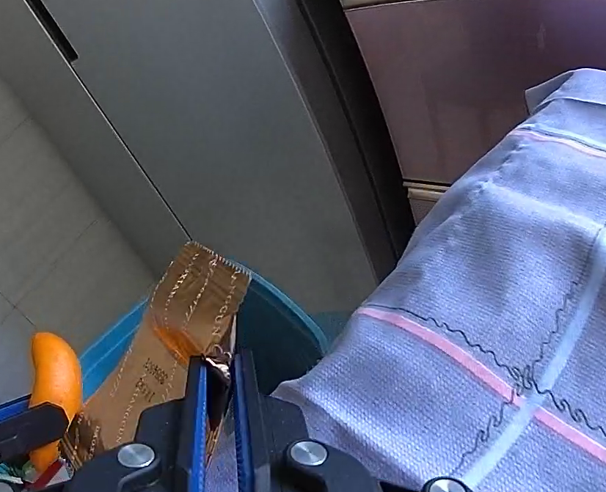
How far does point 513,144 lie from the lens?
24.5cm

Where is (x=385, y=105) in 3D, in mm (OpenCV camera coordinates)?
(124, -201, 626)

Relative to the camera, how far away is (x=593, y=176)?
198 millimetres

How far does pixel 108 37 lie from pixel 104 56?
0.053 m

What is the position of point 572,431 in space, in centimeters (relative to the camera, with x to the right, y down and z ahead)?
(9.9, 6.3, 13.0)

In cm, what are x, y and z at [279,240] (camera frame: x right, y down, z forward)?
(-4.6, -1.1, 87.9)

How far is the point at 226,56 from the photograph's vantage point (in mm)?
577

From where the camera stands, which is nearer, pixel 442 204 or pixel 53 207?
pixel 442 204

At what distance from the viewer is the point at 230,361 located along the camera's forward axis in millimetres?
117

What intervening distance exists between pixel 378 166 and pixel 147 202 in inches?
24.86

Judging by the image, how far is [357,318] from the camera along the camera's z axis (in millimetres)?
208

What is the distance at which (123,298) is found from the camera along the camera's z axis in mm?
1450

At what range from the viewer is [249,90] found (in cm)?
61.0

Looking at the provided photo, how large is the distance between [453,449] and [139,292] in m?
1.493

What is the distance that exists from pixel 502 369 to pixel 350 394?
0.061 m

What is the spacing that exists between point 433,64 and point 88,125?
0.786m

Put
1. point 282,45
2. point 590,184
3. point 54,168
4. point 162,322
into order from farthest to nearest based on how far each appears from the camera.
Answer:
point 54,168 > point 282,45 > point 590,184 > point 162,322

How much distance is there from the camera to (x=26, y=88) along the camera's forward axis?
962mm

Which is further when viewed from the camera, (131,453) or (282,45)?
(282,45)

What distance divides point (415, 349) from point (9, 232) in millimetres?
1288

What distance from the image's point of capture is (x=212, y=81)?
0.629 meters

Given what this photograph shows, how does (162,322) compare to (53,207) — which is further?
(53,207)

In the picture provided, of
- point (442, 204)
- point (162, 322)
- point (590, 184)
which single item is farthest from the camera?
point (442, 204)
